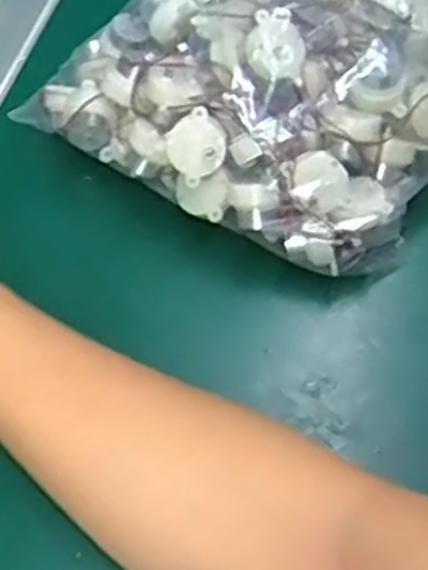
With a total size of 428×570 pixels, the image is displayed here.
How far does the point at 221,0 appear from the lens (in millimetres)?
494

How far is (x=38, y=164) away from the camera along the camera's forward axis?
0.518 m

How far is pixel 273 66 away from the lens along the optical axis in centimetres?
43.7

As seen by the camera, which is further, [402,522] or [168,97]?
[168,97]

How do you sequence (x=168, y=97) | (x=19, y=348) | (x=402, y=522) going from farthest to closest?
(x=168, y=97) > (x=19, y=348) > (x=402, y=522)

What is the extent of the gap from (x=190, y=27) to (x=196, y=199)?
10.1 centimetres

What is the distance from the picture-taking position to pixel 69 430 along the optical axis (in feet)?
1.325

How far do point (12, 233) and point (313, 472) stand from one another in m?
0.229

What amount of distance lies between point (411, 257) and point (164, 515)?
0.212 meters

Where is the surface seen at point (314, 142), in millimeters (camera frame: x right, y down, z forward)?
(54, -77, 459)

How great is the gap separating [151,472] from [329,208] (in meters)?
0.161

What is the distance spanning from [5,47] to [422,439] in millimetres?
370

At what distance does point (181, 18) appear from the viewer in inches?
19.06

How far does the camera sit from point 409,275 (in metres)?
0.501

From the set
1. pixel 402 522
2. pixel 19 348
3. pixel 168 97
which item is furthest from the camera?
pixel 168 97

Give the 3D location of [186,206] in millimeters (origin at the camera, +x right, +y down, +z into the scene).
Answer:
(-15, -44, 482)

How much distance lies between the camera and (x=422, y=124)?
46.5 centimetres

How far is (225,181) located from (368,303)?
0.108 metres

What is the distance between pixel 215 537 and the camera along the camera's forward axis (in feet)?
1.249

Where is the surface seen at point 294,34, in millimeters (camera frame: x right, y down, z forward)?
(42, -130, 439)

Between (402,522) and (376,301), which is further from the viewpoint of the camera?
(376,301)

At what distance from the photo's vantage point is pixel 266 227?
468 mm
